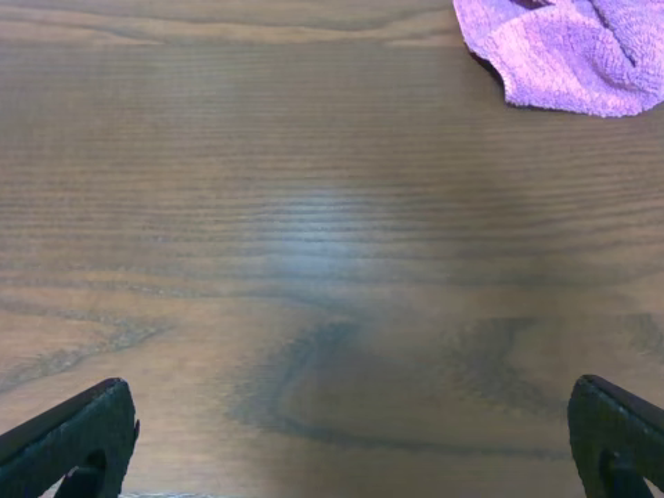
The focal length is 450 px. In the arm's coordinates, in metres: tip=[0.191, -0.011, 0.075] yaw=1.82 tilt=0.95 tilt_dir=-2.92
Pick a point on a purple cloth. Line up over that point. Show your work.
Purple cloth: pixel (595, 57)
Spot straight below the gripper: (335, 452)
Offset right in the image ≈ 0.142 m
Offset up in the image ≈ 0.202 m
Image right, in the arm's axes = (cos(yaw), sin(yaw)) = (cos(1.82), sin(1.82)) = (-0.247, 0.969)
Image up, in the arm's axes = (-sin(yaw), cos(yaw)) = (-0.969, -0.247)
Move = offset right · image right + offset up · image up = 0.142 · (-0.247, 0.969) + 0.202 · (-0.969, -0.247) = (-0.231, 0.088) m
Target = tip + move = (0.191, -0.011) + (-0.231, 0.088) = (-0.040, 0.077) m
Distance to move = √((-0.231)² + 0.088²) = 0.247 m
Already lined up (within 0.02 m)? 0.247 ≥ 0.02, so no
